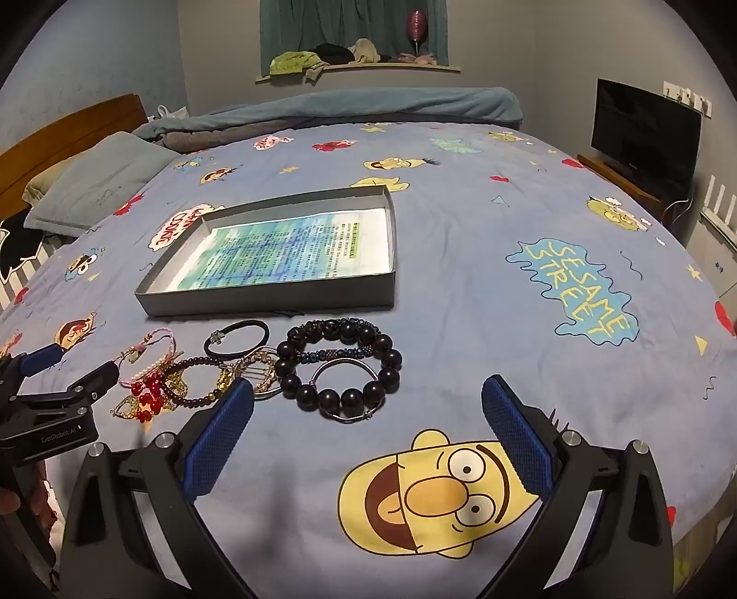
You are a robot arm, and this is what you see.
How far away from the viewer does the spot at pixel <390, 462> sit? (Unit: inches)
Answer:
approx. 6.0 inches
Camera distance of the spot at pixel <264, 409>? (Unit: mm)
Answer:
approx. 177 millimetres
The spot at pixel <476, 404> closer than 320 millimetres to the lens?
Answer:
yes
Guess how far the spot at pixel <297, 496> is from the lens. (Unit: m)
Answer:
approx. 0.137 metres
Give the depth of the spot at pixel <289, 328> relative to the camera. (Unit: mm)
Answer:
approx. 234 millimetres
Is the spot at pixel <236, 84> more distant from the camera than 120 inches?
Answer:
no
